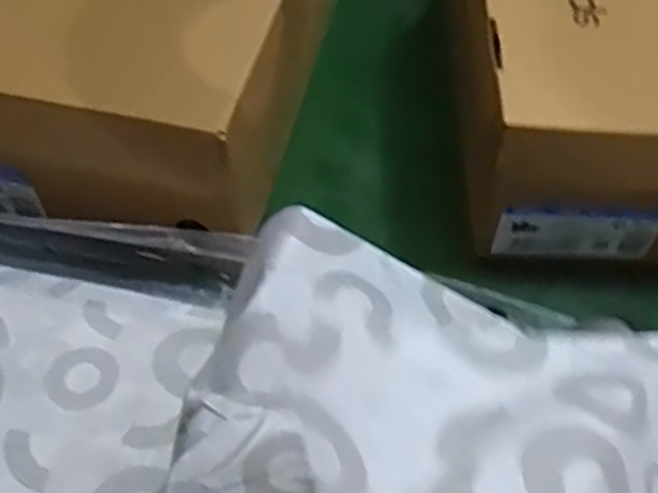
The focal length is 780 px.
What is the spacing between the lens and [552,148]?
44.2 cm

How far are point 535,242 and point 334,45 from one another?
24.7 centimetres

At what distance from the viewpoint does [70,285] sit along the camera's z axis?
0.44 m

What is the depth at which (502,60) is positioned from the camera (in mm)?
456

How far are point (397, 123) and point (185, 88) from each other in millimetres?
212

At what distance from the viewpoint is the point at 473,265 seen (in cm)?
51.7

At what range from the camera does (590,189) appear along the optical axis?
18.56 inches

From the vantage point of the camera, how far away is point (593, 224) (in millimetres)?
493

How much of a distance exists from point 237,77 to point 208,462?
0.775ft

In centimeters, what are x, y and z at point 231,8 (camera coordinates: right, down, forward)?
(-5.6, -13.8, 47.5)

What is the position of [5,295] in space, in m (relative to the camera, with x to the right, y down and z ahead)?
(-0.172, 0.028, 0.426)

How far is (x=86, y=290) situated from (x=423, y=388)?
0.26 metres

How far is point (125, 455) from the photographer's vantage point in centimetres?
37.2

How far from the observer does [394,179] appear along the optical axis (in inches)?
22.09

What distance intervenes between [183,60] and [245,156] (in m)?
0.06

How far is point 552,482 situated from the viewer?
0.696ft

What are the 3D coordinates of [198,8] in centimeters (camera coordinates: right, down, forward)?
(-7.6, -13.9, 47.9)
